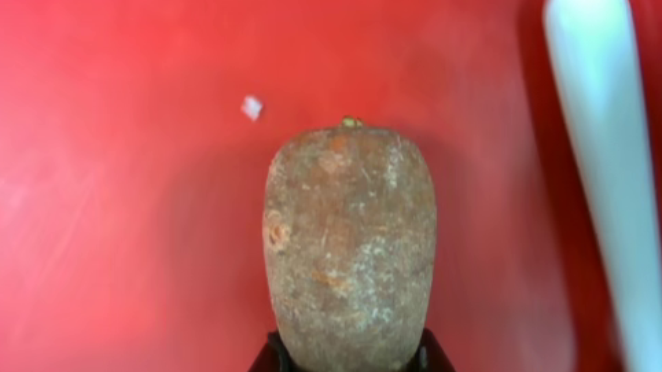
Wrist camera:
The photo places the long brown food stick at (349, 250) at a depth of 69 millimetres.
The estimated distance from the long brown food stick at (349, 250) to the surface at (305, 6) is 63 millimetres.
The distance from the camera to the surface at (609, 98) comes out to 103 millimetres.
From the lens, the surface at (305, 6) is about 104 millimetres away.
